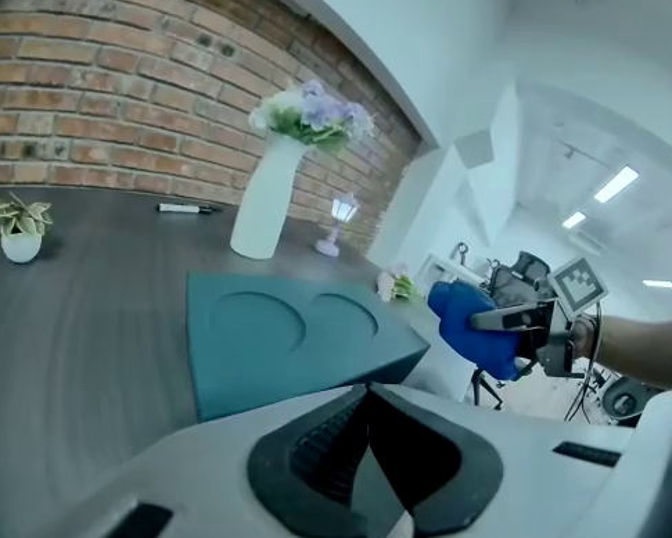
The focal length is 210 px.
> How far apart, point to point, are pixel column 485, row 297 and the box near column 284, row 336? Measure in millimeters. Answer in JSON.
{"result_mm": 291}
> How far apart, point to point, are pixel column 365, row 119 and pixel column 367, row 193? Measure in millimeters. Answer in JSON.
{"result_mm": 776}
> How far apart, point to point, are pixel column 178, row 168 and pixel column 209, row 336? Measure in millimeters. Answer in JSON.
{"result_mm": 627}
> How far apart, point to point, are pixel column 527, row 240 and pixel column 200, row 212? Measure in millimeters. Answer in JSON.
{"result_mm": 5860}
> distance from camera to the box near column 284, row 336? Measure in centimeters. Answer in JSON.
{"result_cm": 16.1}
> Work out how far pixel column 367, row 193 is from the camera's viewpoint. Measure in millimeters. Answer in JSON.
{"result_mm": 1075}
